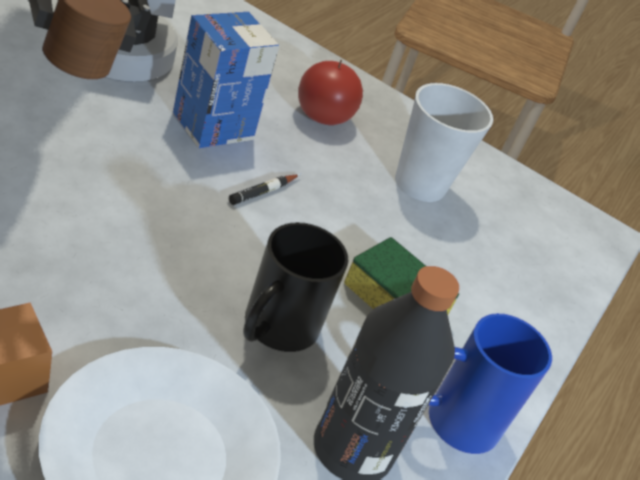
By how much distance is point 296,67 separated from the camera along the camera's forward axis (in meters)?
1.131

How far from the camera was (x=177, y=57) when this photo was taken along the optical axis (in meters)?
1.074

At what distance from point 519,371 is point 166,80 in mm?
540

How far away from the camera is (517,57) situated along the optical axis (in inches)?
89.76

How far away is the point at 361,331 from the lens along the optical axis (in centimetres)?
63.3

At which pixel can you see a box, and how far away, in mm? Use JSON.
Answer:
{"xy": [224, 78], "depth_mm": 903}

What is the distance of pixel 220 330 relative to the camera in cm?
77.6

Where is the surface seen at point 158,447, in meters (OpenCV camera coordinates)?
(-0.123, 0.158, 0.669)

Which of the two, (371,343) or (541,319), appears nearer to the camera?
(371,343)

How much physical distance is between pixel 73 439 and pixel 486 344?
13.57 inches

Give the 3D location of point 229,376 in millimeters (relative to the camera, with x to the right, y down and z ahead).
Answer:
(-73, 111, 715)

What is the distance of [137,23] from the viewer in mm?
590

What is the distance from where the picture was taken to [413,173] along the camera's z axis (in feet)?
3.193

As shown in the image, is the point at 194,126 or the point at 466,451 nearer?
the point at 466,451

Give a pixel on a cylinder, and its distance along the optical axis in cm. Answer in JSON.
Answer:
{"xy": [86, 36], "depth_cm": 52.4}

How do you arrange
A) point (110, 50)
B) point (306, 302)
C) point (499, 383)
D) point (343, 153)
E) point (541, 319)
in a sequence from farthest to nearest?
point (343, 153)
point (541, 319)
point (306, 302)
point (499, 383)
point (110, 50)

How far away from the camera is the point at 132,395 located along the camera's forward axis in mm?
694

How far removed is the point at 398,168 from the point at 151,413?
0.437 meters

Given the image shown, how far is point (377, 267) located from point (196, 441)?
0.251m
